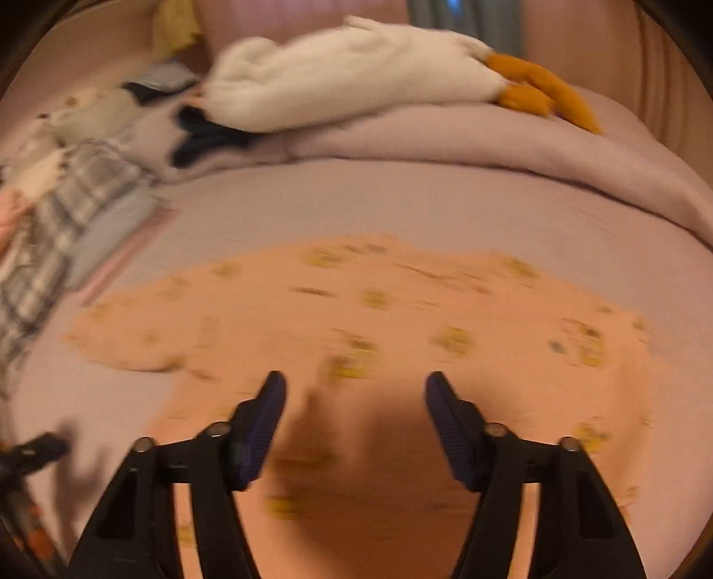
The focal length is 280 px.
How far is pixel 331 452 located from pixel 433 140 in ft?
1.21

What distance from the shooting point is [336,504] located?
0.12 meters

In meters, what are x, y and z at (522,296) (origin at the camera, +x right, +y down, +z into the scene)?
(0.134, -0.007, 0.191)

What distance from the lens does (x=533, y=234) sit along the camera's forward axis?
23.7cm

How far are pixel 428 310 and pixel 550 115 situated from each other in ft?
1.55

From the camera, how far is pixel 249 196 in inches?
14.59

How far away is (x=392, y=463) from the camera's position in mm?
136

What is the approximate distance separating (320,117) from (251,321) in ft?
0.98

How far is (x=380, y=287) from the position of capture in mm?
218

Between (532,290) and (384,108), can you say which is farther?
(384,108)

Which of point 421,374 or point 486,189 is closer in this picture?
point 421,374

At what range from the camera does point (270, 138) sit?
397mm

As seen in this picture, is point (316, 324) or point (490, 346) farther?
point (316, 324)

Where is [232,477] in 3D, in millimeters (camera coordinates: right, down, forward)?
(-37, 52, 65)

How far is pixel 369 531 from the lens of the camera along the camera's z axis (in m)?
0.11

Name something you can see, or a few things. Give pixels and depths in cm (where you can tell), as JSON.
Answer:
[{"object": "orange shirt", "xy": [401, 321], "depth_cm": 19.6}, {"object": "rolled duvet", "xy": [490, 147], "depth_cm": 28.5}, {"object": "plaid pillow", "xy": [58, 214]}]

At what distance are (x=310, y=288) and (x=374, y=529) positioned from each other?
188 mm

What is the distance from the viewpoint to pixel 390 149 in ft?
1.12
